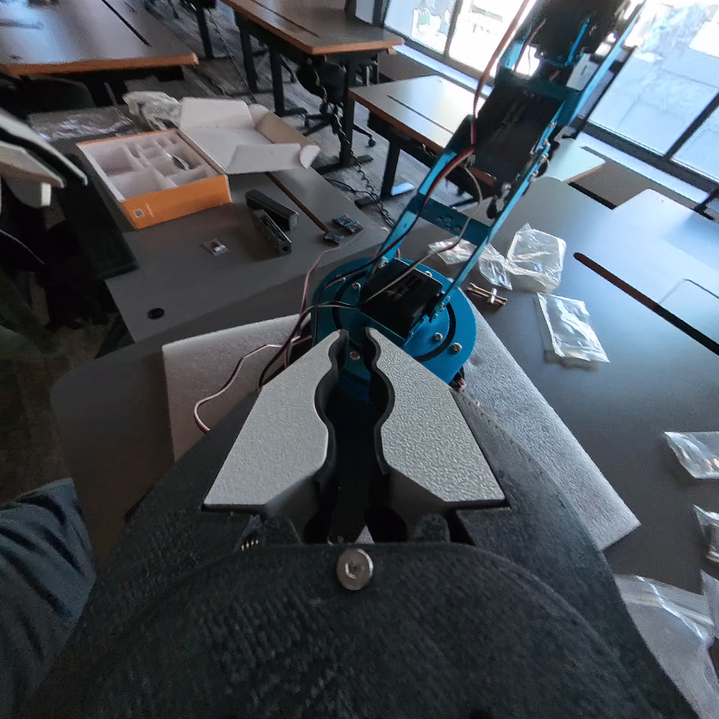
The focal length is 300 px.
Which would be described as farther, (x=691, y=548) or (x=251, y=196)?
(x=251, y=196)

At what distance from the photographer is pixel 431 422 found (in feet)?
0.274

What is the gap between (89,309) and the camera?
3.236 feet

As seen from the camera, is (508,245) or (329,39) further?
(329,39)

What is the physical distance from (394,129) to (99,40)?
1.464 meters

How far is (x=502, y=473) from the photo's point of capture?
0.229 ft

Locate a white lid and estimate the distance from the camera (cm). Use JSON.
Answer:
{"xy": [241, 136], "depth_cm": 109.4}

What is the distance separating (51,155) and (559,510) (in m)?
0.366

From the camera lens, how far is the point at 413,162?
8.938ft

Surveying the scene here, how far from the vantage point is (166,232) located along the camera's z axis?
2.803ft

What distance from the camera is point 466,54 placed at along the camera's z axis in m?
3.161

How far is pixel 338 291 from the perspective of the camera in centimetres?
22.3

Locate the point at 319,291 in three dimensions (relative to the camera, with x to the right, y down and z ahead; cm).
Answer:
(-2.9, -5.0, 22.0)

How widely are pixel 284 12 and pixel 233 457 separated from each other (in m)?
3.138

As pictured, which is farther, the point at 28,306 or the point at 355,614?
the point at 28,306

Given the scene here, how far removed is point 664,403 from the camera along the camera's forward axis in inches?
11.85

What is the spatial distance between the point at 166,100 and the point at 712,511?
1.795 meters

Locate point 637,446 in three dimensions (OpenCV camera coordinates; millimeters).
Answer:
(252, 78, 273)
